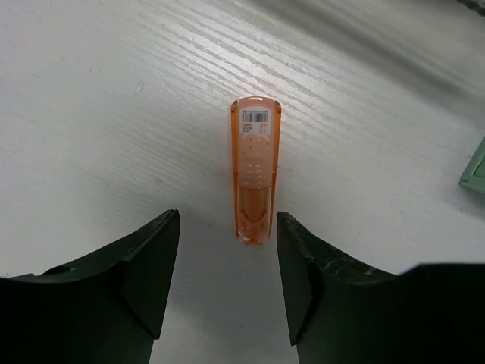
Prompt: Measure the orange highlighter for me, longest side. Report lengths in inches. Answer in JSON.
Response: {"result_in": 3.4}

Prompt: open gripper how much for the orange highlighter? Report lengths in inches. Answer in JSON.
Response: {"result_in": 1.0}

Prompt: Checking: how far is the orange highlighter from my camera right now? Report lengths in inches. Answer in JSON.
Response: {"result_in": 6.4}

